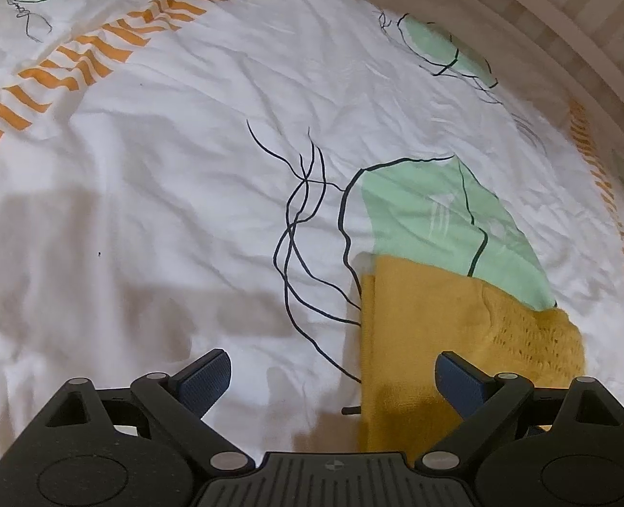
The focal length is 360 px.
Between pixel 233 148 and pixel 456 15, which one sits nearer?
pixel 233 148

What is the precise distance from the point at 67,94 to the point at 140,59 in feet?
0.278

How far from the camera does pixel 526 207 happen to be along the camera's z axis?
0.369 meters

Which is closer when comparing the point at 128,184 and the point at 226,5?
the point at 128,184

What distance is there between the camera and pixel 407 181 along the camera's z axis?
0.314 m

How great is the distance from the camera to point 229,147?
10.13 inches

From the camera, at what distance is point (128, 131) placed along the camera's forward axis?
223 millimetres

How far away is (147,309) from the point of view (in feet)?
0.551

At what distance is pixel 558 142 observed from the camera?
538mm

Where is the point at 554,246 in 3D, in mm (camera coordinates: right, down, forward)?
(284, -12, 351)

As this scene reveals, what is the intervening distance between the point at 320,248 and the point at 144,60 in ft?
0.808

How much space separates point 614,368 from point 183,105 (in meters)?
0.526

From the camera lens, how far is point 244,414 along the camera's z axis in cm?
16.4

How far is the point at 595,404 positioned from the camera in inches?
2.62

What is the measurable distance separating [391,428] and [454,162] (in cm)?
29.2

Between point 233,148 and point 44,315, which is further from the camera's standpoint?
point 233,148

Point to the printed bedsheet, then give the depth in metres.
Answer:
(155,183), 0.210 metres

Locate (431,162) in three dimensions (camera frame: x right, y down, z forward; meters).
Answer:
(0.122, -0.095, 0.347)
